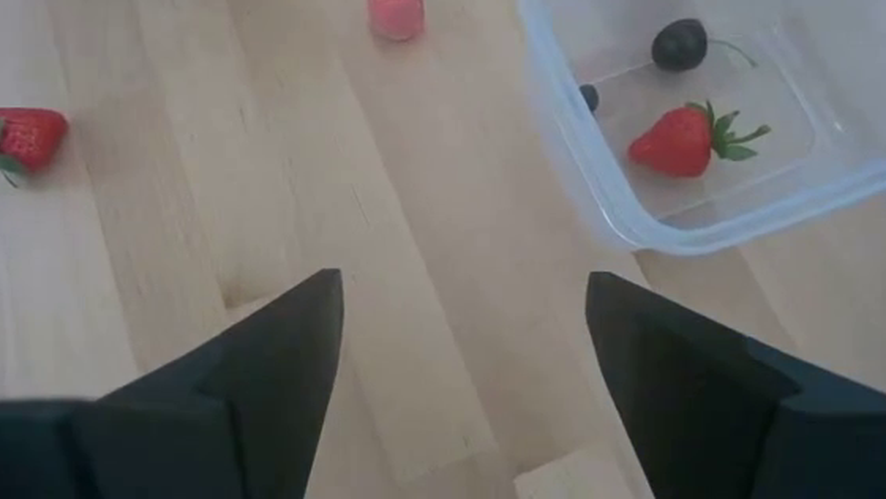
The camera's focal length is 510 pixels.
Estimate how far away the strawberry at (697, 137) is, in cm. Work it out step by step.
Real size ≈ 3.0 cm
Edge pixels: (686, 105), (707, 165)
Apparent size = √((707 - 686)² + (165 - 105)²) = 64 px
Distance from the camera = focal length · real size / apparent size = 510 · 3.0 / 64 = 23.9 cm
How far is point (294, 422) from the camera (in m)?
0.076
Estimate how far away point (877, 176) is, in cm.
17.4
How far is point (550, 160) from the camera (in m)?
0.260
